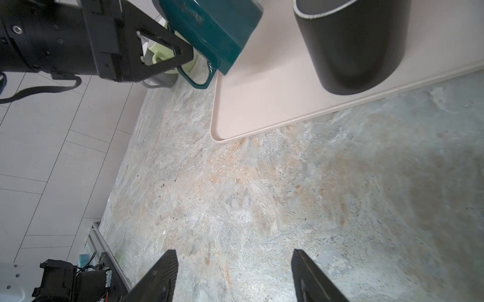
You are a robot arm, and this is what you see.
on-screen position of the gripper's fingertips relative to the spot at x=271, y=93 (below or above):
Below
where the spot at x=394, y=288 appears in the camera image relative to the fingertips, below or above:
Below
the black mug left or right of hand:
Right
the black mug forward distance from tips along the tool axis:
10 cm
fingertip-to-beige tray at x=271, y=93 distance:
24 cm
